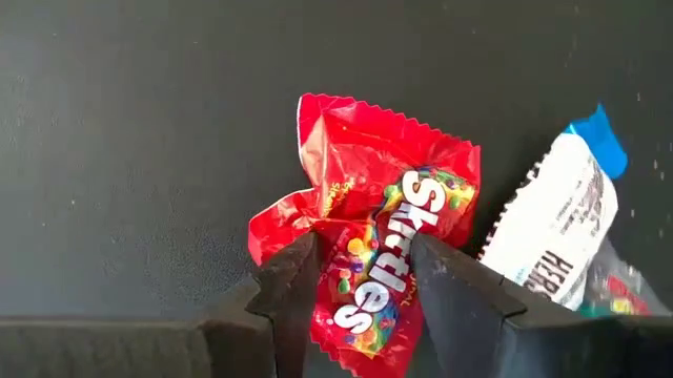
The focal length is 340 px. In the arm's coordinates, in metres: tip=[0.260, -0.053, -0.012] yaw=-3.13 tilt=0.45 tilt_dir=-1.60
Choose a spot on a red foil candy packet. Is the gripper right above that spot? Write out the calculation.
Red foil candy packet: pixel (393, 171)
Spot straight below the gripper: (370, 250)
Offset right in the picture ≈ 0.005 m
Offset up in the picture ≈ 0.023 m
Picture right, in the arm's axes = (cos(yaw), sin(yaw)) = (cos(-3.13), sin(-3.13)) = (-1.000, -0.012)
Picture up, in the arm's axes = (-sin(yaw), cos(yaw)) = (0.012, -1.000)
Move = offset right × picture right + offset up × picture up = 0.005 × (-1.000, -0.012) + 0.023 × (0.012, -1.000) = (-0.005, -0.023) m
Goal = tip + move = (0.260, -0.053) + (-0.005, -0.023) = (0.255, -0.076) m
Distance to move = √((-0.005)² + (-0.023)²) = 0.024 m
Lined up (within 0.02 m)? 0.024 ≥ 0.02, so no
